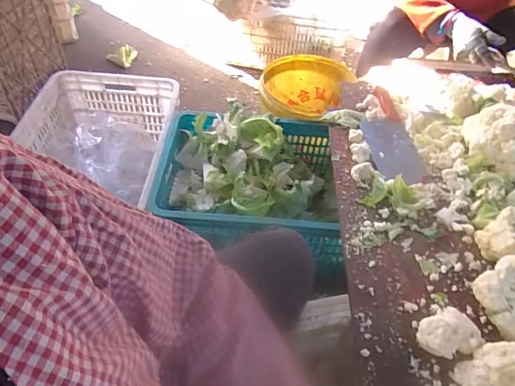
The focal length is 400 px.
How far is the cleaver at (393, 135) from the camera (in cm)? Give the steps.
Edges: (374, 88), (423, 181)
Real size ≈ 22.9 cm
Size in the image = √((423 − 374)² + (181 − 88)²) = 105 px
Distance = focal length × real size ÷ size in the image = 400 × 22.9 ÷ 105 = 87.2 cm
